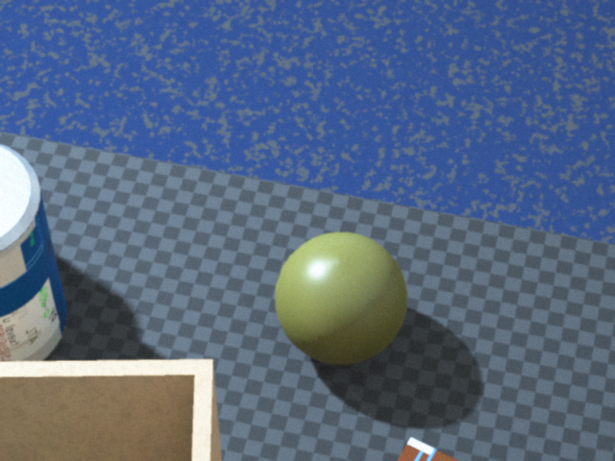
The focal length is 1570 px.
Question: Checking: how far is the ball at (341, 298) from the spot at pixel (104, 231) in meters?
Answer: 0.165 meters

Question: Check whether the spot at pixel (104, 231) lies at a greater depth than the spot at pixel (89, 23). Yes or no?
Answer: no

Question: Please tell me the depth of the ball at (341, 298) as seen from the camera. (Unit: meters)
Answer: 0.757 meters

